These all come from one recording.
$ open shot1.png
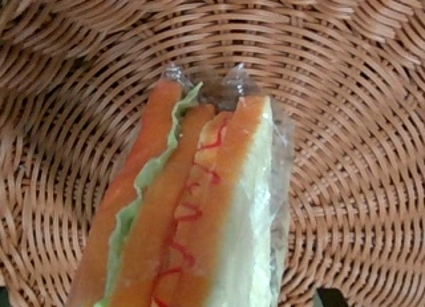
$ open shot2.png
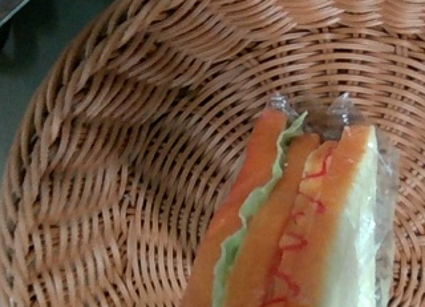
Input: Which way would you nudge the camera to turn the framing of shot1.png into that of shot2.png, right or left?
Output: left
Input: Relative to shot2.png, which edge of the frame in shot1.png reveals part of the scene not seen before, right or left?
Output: right
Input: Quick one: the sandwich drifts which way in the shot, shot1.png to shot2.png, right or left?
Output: right
